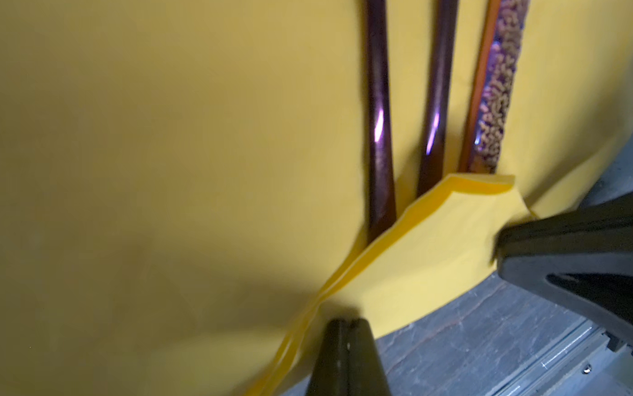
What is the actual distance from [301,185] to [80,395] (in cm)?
5.9

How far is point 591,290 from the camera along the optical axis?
4.09 inches

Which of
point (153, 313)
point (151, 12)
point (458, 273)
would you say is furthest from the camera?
point (458, 273)

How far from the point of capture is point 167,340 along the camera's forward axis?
0.07 meters

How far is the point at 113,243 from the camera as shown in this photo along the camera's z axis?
6.1cm

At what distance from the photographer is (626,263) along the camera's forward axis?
0.09 meters

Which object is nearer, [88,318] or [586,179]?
[88,318]

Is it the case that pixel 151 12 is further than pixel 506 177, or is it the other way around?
pixel 506 177

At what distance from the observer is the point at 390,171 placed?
0.250ft

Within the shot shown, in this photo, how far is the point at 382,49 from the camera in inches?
2.34

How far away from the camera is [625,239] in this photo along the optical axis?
85mm

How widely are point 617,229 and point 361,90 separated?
0.09m

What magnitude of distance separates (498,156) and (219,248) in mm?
81

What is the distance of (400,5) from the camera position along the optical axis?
0.06 m

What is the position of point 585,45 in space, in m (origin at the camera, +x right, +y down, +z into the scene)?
(0.085, -0.045, 0.084)

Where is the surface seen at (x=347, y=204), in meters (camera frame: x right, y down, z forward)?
(0.008, 0.001, 0.077)

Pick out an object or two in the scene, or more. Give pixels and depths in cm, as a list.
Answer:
- utensils (378, 90): 6.4 cm
